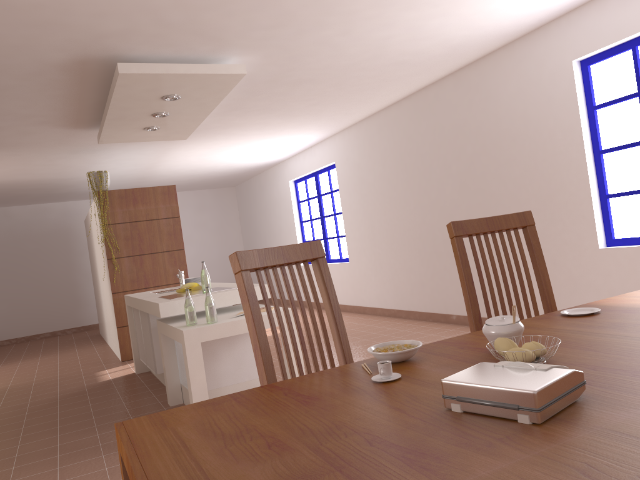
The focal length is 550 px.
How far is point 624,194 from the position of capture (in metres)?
4.04

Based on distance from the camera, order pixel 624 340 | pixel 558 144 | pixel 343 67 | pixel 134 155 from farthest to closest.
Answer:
pixel 134 155, pixel 343 67, pixel 558 144, pixel 624 340

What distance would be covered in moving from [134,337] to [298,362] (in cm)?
444

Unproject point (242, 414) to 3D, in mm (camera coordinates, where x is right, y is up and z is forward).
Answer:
(-152, -345, 1094)

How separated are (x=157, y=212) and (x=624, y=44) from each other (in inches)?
200

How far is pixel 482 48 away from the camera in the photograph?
4736mm

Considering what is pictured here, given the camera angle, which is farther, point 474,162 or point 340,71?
point 474,162

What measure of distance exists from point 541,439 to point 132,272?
629 centimetres

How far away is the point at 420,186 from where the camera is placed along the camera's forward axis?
608 cm

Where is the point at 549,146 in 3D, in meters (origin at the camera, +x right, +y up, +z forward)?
(1.85, 0.75, 4.47)

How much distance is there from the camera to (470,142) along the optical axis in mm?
5280

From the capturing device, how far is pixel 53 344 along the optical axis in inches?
362

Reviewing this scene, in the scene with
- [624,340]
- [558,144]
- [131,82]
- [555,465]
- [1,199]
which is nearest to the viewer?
[555,465]

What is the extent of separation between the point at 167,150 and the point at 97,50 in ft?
11.6

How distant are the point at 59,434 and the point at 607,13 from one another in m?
4.79

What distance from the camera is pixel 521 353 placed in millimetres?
1143

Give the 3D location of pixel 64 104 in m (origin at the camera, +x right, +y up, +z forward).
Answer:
(-2.14, 1.14, 4.63)

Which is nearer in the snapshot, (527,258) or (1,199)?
(527,258)

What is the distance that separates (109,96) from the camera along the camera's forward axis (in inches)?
170

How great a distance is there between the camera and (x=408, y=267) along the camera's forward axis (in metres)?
6.48

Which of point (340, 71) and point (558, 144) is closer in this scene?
point (558, 144)

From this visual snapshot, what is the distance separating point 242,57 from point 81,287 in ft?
26.1

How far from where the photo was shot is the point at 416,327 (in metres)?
5.97
